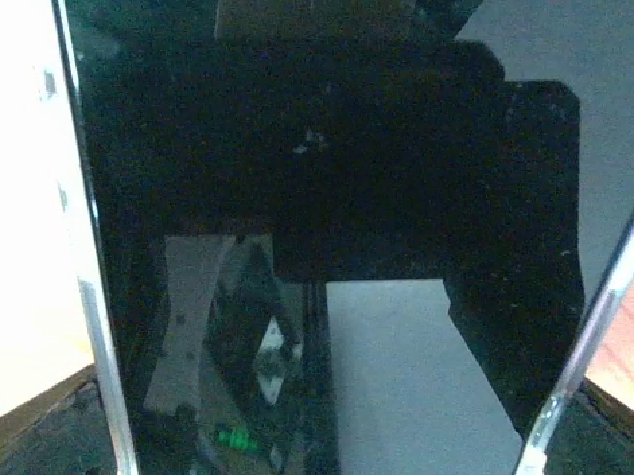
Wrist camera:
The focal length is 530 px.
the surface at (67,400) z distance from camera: 8.5 cm
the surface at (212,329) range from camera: 8.1 cm
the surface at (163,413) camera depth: 8.9 cm
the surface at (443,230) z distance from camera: 7.4 cm
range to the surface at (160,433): 9.1 cm
